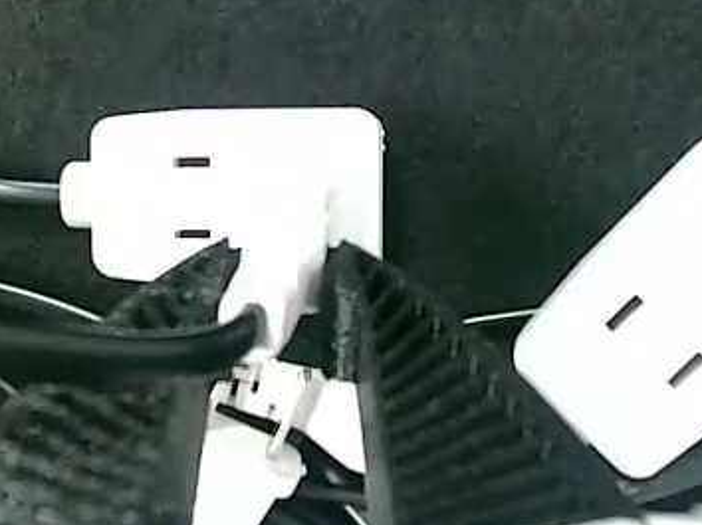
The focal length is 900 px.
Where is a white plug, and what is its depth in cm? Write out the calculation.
Pixel: (280, 183)
Edge pixels: (92, 234), (380, 230)
Size in the image = √((380 - 92)² + (234 - 230)²) = 288 px
Physical size ≈ 4.5 cm
Distance from the camera = focal length · physical size / size in the image = 900 · 4.5 / 288 = 14.1 cm
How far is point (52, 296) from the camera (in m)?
0.17
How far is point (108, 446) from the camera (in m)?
0.09
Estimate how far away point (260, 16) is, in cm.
16.3
